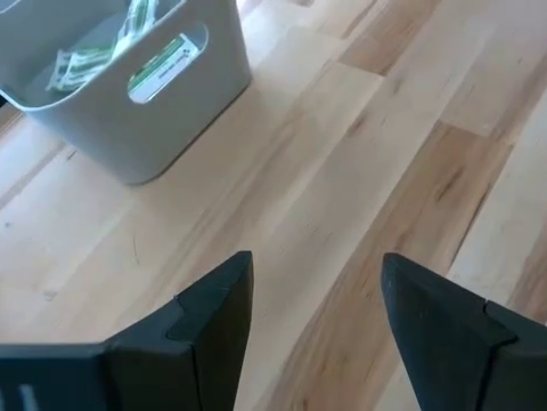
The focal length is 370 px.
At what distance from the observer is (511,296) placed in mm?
163

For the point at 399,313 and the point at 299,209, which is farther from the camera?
the point at 299,209

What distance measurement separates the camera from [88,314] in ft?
0.691

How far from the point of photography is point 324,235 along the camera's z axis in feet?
0.655

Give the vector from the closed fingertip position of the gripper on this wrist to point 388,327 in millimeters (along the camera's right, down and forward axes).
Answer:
(39, 37, 61)

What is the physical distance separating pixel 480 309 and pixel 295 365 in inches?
4.76

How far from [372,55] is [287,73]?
0.060m

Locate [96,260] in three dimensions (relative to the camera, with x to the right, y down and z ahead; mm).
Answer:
(-107, 33, 227)

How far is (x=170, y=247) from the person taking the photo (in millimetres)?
219

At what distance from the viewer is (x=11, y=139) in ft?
0.989

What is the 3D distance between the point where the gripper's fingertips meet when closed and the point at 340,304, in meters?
0.079

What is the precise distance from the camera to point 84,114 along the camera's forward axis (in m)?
0.183

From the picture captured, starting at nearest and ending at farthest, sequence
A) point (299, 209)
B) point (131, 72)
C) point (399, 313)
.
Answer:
point (399, 313)
point (131, 72)
point (299, 209)

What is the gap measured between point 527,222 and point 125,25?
0.977 ft

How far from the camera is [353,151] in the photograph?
221 mm

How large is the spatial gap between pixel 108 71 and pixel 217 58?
71mm

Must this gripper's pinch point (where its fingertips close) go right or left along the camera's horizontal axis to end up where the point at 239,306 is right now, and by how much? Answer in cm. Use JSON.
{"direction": "left", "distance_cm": 2.3}

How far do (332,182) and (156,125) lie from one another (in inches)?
4.26

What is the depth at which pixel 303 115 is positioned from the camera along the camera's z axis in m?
0.243

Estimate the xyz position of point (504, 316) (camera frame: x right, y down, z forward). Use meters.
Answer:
(0.043, 0.020, 0.066)

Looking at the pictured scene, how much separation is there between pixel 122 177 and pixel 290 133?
11.1cm

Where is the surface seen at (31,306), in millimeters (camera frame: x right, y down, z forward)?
(-143, 60, 222)

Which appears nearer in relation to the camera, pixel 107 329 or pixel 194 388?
pixel 194 388

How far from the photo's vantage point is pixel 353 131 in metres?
0.228

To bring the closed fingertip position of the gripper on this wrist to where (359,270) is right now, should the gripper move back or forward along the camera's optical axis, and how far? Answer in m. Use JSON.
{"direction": "forward", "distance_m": 0.077}

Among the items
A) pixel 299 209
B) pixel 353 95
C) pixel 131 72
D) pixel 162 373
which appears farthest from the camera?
pixel 353 95

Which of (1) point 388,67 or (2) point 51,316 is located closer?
(2) point 51,316
